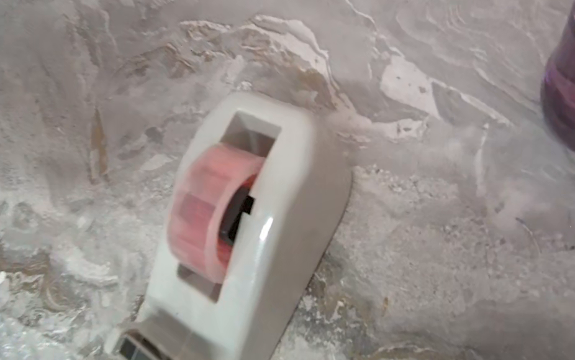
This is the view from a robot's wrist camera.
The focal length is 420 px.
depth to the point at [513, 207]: 17 centimeters
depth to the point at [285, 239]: 15 centimeters
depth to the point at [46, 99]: 29 centimeters
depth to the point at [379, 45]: 22 centimeters
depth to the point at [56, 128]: 28 centimeters
